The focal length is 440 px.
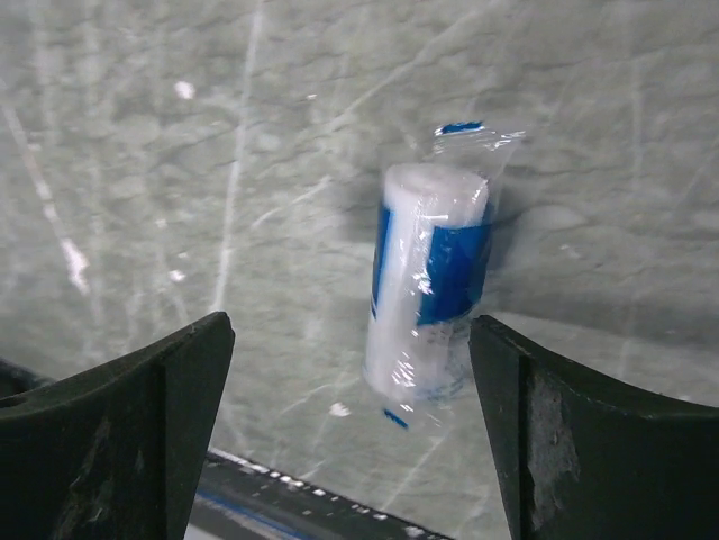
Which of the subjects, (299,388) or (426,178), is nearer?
(426,178)

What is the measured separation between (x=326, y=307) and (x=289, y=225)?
0.039m

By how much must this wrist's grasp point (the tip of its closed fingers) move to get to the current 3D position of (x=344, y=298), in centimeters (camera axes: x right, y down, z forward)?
(-0.7, -0.4, 3.6)

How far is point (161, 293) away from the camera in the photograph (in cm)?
23.6

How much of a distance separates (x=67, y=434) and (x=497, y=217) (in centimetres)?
12.3

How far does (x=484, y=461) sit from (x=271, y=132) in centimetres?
16.7

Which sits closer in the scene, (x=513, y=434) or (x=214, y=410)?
(x=513, y=434)

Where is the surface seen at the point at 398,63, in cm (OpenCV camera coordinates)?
(0.9, -6.1, 13.2)

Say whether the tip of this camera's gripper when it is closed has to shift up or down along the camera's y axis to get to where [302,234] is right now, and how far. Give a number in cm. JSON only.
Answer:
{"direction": "up", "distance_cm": 3.0}

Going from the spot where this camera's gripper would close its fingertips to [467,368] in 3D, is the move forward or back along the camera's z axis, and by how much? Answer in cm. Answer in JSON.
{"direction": "forward", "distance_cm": 2.6}

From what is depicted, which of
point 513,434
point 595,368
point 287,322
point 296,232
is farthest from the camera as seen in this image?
point 287,322

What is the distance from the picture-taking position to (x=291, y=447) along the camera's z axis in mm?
257

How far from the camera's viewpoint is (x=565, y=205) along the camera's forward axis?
0.132m

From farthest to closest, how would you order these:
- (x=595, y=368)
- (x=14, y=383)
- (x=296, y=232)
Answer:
(x=14, y=383) > (x=296, y=232) > (x=595, y=368)

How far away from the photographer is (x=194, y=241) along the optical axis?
20.6 cm

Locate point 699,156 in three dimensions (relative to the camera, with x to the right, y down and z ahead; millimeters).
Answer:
(86, -28, 113)

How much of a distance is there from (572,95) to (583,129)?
0.033 ft

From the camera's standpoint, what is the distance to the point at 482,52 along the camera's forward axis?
0.400 ft

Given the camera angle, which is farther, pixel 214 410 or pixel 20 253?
pixel 20 253

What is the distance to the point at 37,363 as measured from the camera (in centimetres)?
35.1

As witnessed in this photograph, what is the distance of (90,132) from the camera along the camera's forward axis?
200mm

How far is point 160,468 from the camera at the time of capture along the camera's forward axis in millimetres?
98

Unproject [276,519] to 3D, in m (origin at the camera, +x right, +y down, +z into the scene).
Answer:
(-0.063, 0.173, 0.301)

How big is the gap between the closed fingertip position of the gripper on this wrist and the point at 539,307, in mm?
62

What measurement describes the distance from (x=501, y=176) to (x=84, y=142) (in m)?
0.189

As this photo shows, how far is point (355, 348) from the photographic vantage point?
19.7 centimetres

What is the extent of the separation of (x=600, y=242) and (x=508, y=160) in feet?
0.123
